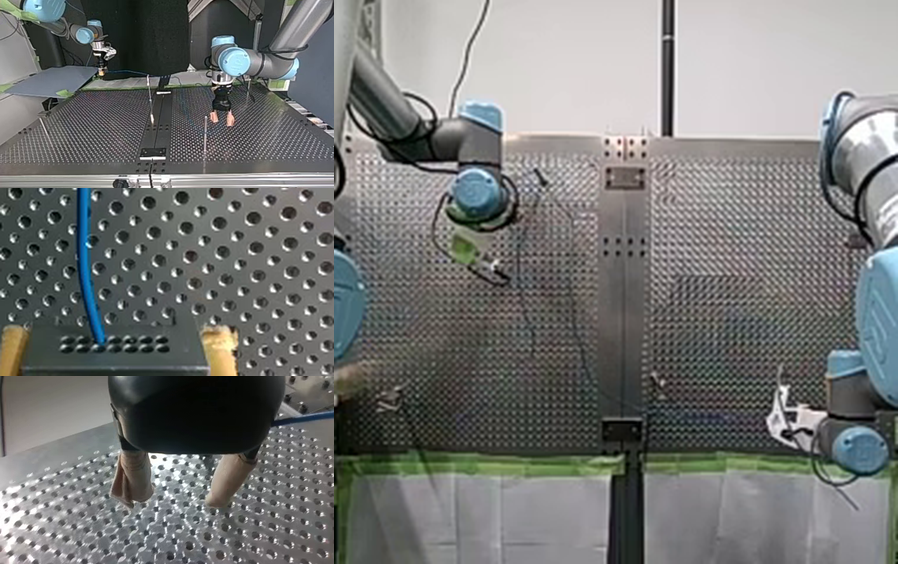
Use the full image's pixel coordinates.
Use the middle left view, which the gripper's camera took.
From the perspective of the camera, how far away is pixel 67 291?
345 mm

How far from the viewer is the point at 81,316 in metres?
0.36

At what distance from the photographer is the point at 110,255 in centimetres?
33.3

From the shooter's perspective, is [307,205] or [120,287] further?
[120,287]

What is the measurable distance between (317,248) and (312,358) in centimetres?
8.7

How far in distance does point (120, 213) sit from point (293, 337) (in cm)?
14.5

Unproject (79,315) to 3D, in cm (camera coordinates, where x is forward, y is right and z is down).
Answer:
(35.5, -6.1, 2.3)

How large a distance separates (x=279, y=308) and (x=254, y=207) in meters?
0.07

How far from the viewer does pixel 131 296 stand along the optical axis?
346 mm

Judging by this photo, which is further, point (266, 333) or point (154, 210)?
point (266, 333)

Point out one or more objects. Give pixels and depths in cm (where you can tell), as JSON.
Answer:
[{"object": "blue cable", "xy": [81, 205]}, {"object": "dark connector", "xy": [114, 363]}, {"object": "perforated desk", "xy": [300, 222], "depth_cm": 31.8}]

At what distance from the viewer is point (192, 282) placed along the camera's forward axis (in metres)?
0.34

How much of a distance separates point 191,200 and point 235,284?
6.5 centimetres

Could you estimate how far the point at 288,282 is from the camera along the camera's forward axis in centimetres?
33.9

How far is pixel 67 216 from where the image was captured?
317 mm

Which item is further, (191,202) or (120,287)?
(120,287)

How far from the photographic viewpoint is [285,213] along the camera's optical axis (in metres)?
0.32

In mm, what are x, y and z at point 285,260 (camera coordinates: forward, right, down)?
(331, 73, -13)
